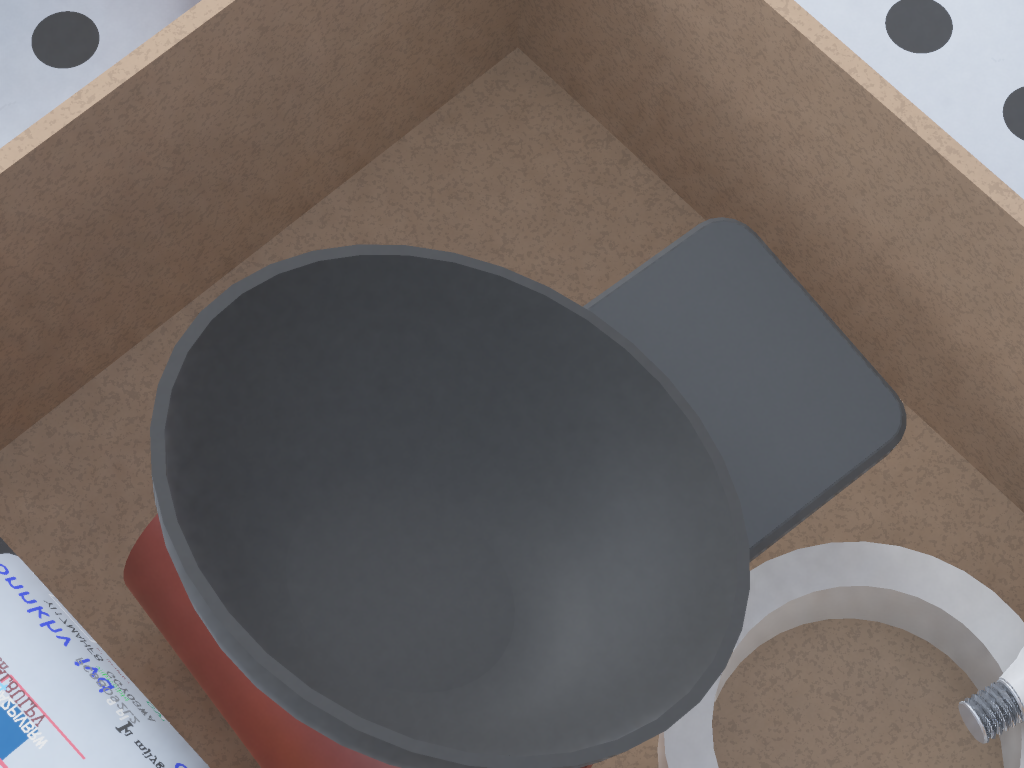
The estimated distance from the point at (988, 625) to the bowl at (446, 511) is 14.8 centimeters.
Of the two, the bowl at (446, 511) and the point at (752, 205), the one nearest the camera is the bowl at (446, 511).
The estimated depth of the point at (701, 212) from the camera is 70.3 centimeters.
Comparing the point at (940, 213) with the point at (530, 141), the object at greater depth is the point at (530, 141).
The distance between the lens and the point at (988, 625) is 62.8 centimeters.
